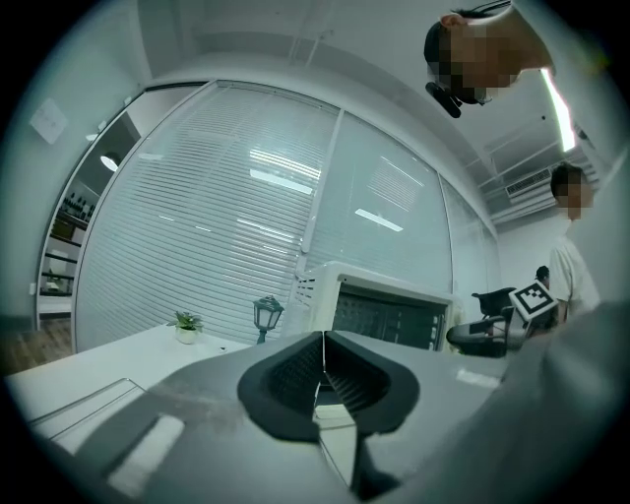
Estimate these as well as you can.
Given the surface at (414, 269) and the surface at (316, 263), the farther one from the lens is the surface at (414, 269).
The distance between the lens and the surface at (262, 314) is 0.328 m.
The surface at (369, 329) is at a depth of 0.474 m.
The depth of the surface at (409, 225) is 0.783 m.
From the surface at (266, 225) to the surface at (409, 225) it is 0.776 m.
